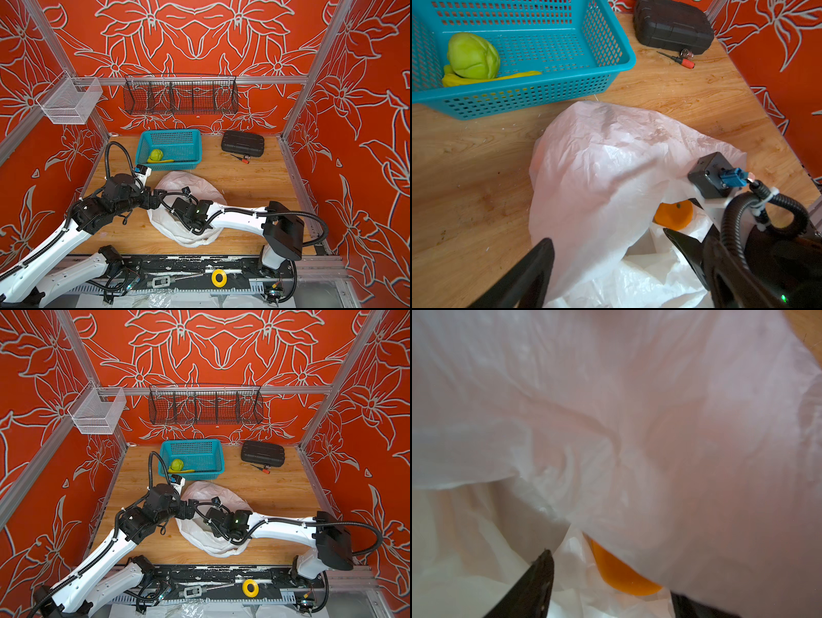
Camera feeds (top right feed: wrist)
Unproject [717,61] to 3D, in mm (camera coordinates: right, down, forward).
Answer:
(359, -304, 580)

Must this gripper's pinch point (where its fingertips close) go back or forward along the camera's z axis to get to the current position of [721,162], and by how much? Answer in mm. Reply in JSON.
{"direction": "forward", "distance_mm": 66}

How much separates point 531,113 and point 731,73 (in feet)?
2.131

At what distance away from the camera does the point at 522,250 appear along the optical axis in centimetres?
27.1

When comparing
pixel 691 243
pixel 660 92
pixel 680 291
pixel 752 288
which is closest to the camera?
pixel 752 288

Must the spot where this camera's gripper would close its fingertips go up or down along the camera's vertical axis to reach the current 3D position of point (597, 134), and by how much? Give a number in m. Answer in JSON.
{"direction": "up", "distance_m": 0.070}

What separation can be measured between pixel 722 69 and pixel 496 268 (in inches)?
29.66

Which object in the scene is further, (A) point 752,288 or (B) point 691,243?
(B) point 691,243

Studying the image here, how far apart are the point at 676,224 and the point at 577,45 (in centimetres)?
44.3

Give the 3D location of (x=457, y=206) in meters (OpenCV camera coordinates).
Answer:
(-0.232, 0.071, 0.271)

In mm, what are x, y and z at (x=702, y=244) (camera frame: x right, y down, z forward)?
(95, 92, 185)

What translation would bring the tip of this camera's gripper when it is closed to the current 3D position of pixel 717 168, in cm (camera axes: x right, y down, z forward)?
(9.1, -3.5, 6.3)

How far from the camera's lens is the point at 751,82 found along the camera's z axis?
63.7 centimetres

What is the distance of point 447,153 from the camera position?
291mm

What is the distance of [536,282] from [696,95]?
533 mm

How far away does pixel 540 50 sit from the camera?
40.0 cm

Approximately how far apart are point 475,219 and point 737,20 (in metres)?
0.951

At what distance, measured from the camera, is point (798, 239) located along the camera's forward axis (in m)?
0.148

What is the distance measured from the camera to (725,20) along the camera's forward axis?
0.662 metres

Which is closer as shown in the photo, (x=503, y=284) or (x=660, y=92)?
(x=503, y=284)

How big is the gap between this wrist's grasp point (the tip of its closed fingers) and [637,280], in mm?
147

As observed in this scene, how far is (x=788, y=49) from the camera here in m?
0.516

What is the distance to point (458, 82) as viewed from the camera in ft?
0.985

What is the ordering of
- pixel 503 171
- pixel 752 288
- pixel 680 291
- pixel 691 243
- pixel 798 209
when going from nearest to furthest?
pixel 752 288 → pixel 798 209 → pixel 691 243 → pixel 680 291 → pixel 503 171

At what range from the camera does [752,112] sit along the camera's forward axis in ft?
1.732

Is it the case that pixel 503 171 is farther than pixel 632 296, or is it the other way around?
pixel 503 171

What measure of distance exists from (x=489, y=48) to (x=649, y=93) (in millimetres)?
337
